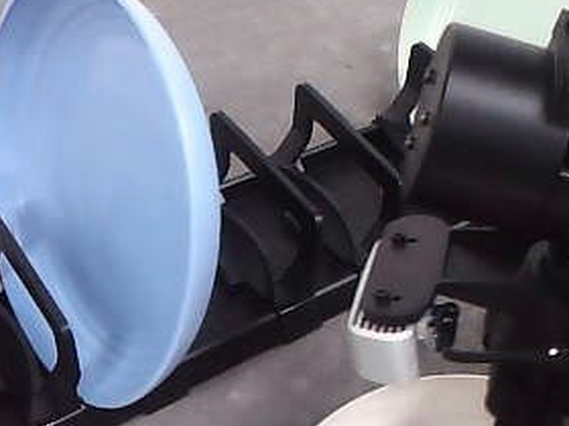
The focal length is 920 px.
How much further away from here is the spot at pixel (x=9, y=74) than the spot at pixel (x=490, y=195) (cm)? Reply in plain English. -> Around 21.8 cm deeper.
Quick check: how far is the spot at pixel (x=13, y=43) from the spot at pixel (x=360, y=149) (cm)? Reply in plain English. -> roughly 18.2 cm
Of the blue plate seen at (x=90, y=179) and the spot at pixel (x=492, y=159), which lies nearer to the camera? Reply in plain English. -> The spot at pixel (x=492, y=159) is in front.
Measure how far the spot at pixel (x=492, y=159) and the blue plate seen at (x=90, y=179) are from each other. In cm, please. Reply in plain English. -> The distance is about 26.6 cm.
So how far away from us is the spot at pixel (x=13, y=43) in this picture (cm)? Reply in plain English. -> Roughly 48.6 cm from the viewpoint.
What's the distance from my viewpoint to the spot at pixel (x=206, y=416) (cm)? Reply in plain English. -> Maybe 47.7 cm.
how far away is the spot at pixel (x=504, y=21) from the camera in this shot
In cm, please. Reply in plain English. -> Roughly 59.6 cm.
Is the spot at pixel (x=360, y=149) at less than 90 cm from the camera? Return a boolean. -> True
